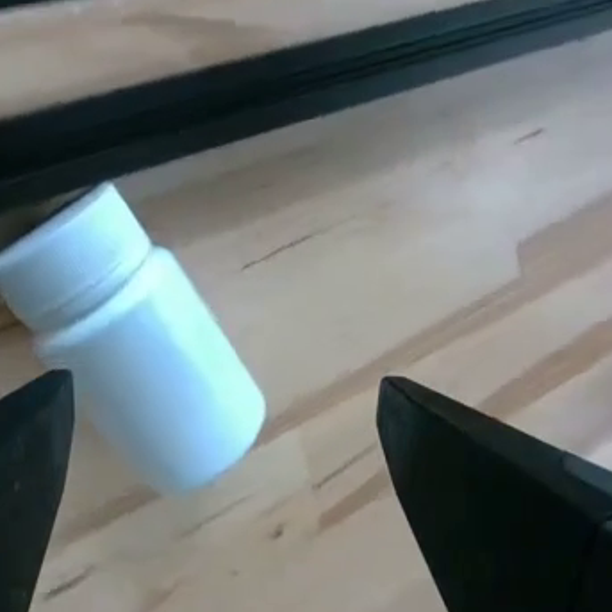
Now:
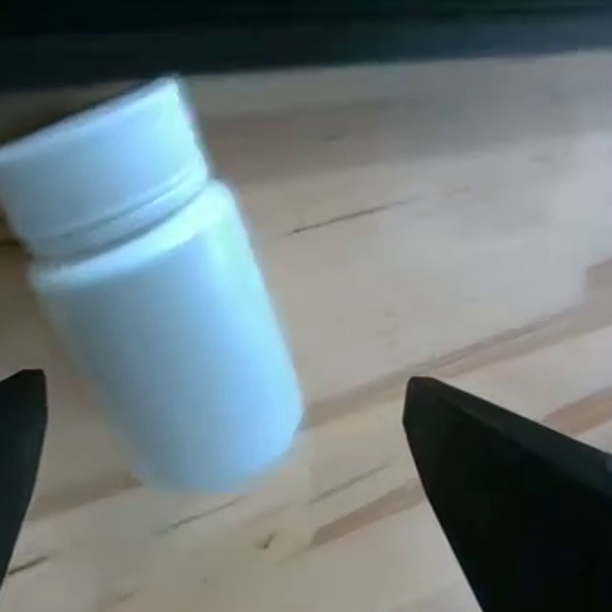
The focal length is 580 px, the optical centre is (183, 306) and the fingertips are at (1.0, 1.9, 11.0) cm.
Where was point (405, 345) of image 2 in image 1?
[366, 341]
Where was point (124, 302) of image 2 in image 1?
[102, 355]
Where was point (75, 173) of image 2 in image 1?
[49, 267]
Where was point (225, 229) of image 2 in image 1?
[170, 285]
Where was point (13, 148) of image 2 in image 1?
[2, 257]
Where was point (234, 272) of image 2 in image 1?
[183, 316]
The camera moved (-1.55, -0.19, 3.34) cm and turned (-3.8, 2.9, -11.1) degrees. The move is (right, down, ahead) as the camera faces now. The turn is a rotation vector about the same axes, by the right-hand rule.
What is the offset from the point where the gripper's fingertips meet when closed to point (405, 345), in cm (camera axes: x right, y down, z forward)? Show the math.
In image 1: (366, 341)
Lens distortion: small
Corrected for the turn = (366, 341) rotated by (3.8, -2.9, 11.1) degrees = (328, 334)
Parallax in x = 328 - 405 = -77 px
Pixels from centre = 328 - 183 = 145 px
Depth = (focal length * move right - pixels from centre * move ahead) / parallax = (580 * (-1.55) - 145 * 3.34) / (-77) = (-899 - 484.3) / (-77) = -1383.3 / (-77) = 18.0 cm
Right of the camera = (x - centre x) * depth / focal length = (405 - 183) * 18.0 / 580 = 6.9 cm
Down from the camera = (y - centre y) * depth / focal length = (345 - 306) * 18.0 / 580 = 1.2 cm
From the fingertips = (right, down, depth) - fingertips = (6.9, 1.2, 18.0) - (1.0, 1.9, 11.0) = (5.9, -0.7, 7.0) cm
Between the fingers? no
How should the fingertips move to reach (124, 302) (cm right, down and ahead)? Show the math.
In image 1: (102, 355)
Lens distortion: small
Corrected for the turn = (102, 355) rotated by (3.8, -2.9, 11.1) degrees = (68, 297)
Parallax in x = 68 - 124 = -56 px
Pixels from centre = 68 - 183 = -115 px
Depth = (focal length * move right - pixels from centre * move ahead) / parallax = (580 * (-1.55) - (-115) * 3.34) / (-56) = (-899 - (-384.1)) / (-56) = -514.9 / (-56) = 9.2 cm
Right of the camera = (x - centre x) * depth / focal length = (124 - 183) * 9.2 / 580 = -0.9 cm
Down from the camera = (y - centre y) * depth / focal length = (302 - 306) * 9.2 / 580 = -0.1 cm
From the fingertips = (right, down, depth) - fingertips = (-0.9, -0.1, 9.2) - (1.0, 1.9, 11.0) = (-1.9, -2.0, -1.8) cm
Between the fingers? no
